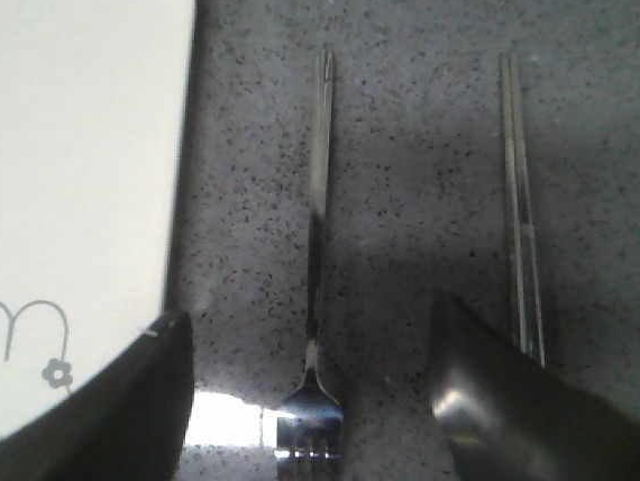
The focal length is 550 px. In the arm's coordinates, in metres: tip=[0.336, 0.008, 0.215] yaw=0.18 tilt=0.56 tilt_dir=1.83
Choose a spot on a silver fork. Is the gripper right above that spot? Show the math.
Silver fork: at (309, 416)
Spot straight below the gripper: (330, 332)
Offset right in the picture ~ -0.009 m
Offset up in the picture ~ -0.031 m
Picture right, in the arm's axes = (cos(yaw), sin(yaw)) = (cos(0.18), sin(0.18)) = (0.984, 0.179)
Picture up, in the arm's axes = (-sin(yaw), cos(yaw)) = (-0.179, 0.984)
Move = offset right * picture right + offset up * picture up = -0.009 * (0.984, 0.179) + (-0.031) * (-0.179, 0.984) = (-0.003, -0.032) m
Target = tip + move = (0.336, 0.008) + (-0.003, -0.032) = (0.333, -0.024) m
Length of the move = sqrt((-0.003)**2 + (-0.032)**2) = 0.032 m
Lined up (within 0.02 m)? 0.032 >= 0.02, so no
